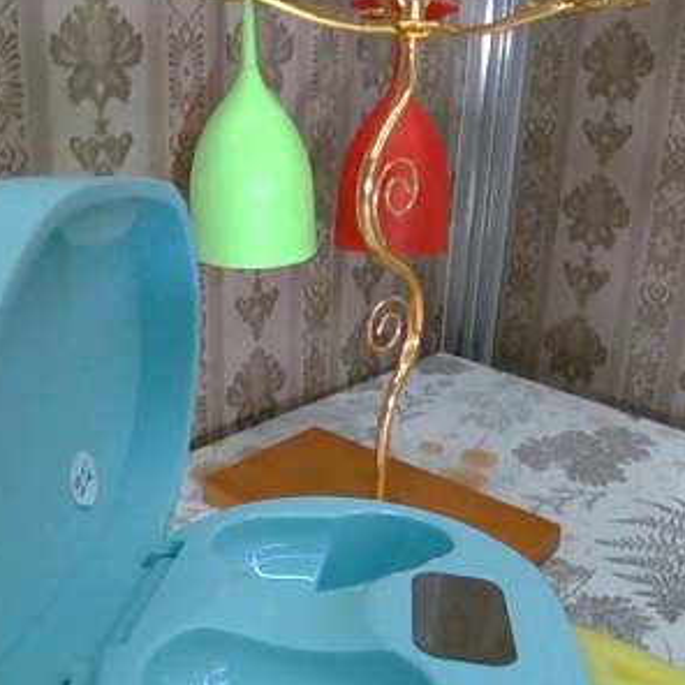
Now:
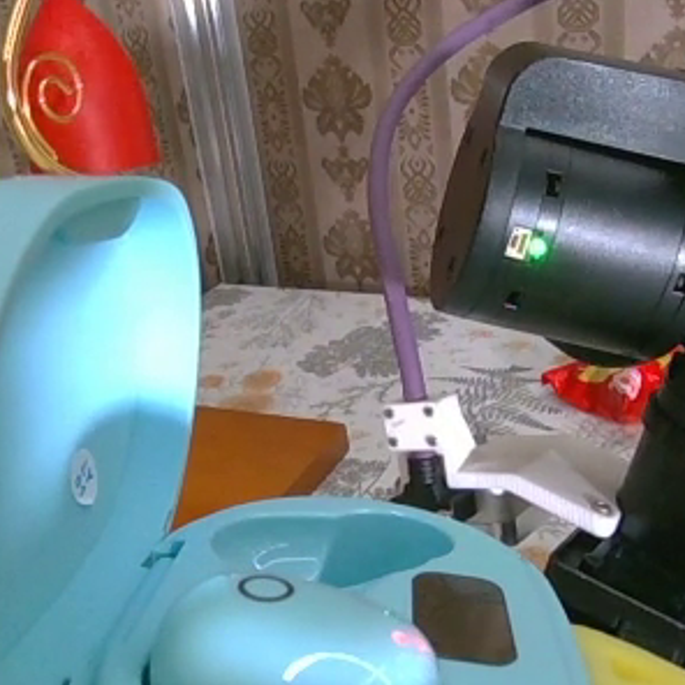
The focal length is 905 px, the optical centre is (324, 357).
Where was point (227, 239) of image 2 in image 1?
[456, 310]
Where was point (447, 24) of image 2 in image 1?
out of view
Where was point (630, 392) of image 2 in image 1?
out of view
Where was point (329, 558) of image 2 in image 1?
moved
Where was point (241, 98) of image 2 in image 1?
[504, 190]
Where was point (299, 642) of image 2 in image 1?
moved
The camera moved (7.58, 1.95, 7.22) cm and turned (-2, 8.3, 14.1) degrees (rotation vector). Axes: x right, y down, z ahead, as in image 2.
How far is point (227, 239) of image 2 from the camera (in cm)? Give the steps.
Match in image 1: (456, 310)
Lens distortion: small
Without the rotation = (456, 310) rotated by (2, -8.3, -14.1) degrees = (306, 265)
Parallax in x = 306 - 227 = 79 px
Pixels from centre = 306 - 324 = -18 px
Depth = (focal length · move right - pixels from centre · move ahead) / parallax = (905 · 7.58 - (-18) · 7.22) / 79 = (6859.9 - (-129.96)) / 79 = 6989.86 / 79 = 88.5 cm
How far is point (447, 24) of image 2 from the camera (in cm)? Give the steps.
Match in image 1: out of view, so can't triangulate
Estimated depth ≈ 71.3 cm
